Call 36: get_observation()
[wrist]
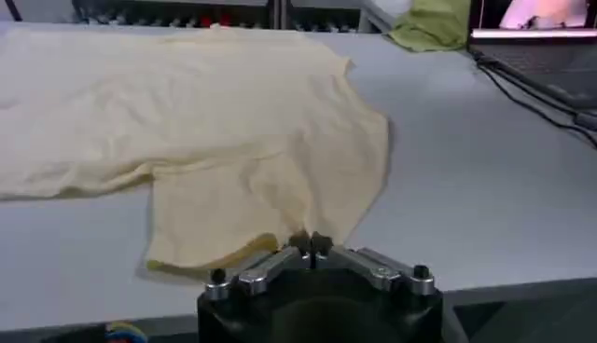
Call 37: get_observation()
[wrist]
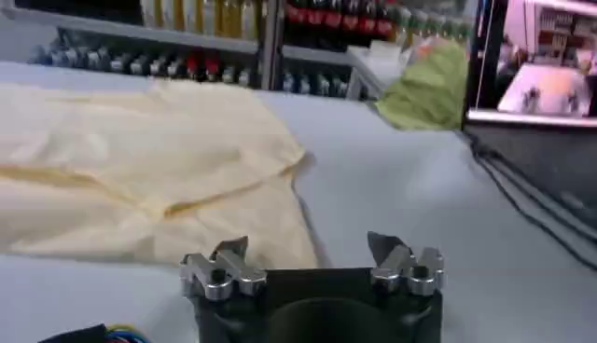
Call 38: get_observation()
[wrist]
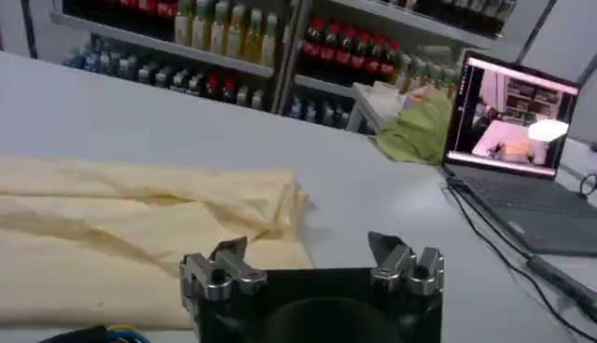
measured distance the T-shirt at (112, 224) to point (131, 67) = 129.0 cm.
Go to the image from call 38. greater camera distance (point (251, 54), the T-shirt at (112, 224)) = Point (251, 54).
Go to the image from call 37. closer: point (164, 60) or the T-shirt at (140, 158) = The T-shirt at (140, 158).
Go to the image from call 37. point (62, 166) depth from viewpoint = 30.2 cm.
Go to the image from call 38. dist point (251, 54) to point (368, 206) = 109.1 cm.
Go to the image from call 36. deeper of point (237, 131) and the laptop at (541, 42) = The laptop at (541, 42).
